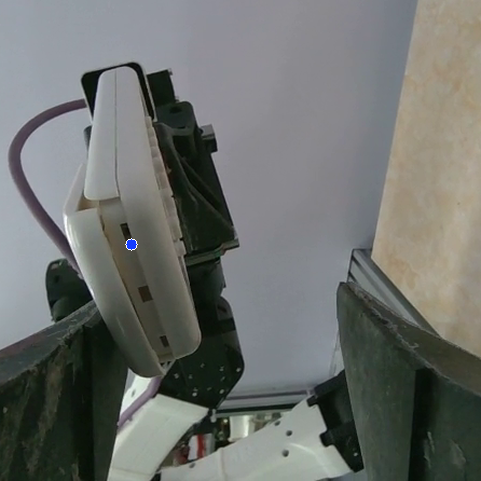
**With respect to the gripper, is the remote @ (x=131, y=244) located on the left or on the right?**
left

